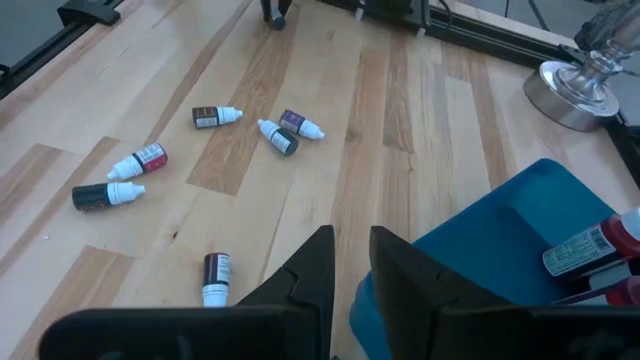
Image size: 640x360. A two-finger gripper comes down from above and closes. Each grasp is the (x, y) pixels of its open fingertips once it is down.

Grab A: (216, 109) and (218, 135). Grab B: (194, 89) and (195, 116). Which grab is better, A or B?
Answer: A

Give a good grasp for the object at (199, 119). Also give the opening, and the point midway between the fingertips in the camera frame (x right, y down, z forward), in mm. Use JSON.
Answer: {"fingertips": [[176, 124], [256, 119]], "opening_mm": 78, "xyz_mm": [-104, -61, 330]}

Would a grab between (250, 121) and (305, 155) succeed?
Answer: Yes

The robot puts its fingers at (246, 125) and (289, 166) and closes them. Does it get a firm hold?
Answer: No

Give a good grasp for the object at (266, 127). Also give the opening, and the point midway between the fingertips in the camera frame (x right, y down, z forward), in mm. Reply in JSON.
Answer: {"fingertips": [[255, 114], [297, 165]], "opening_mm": 78, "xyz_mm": [-46, -43, 333]}

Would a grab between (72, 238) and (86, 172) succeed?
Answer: Yes

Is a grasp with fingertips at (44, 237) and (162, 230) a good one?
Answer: No

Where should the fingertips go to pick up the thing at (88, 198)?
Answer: [[56, 214], [160, 184]]

